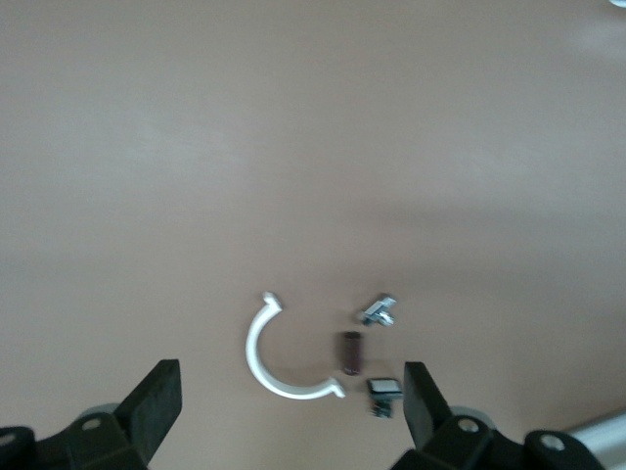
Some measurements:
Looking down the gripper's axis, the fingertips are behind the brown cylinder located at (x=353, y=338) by 40.3 centimeters.
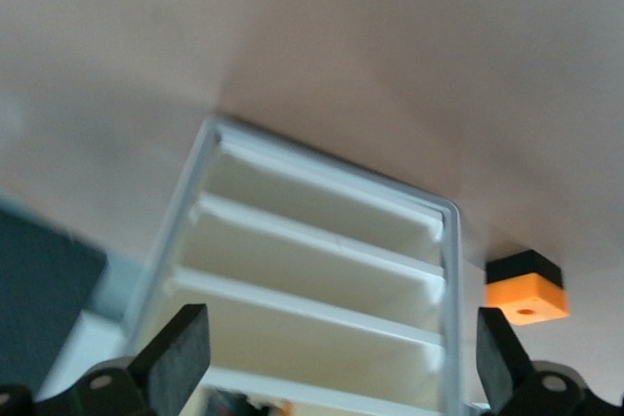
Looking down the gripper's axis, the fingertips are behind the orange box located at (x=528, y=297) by 37.5 centimeters.
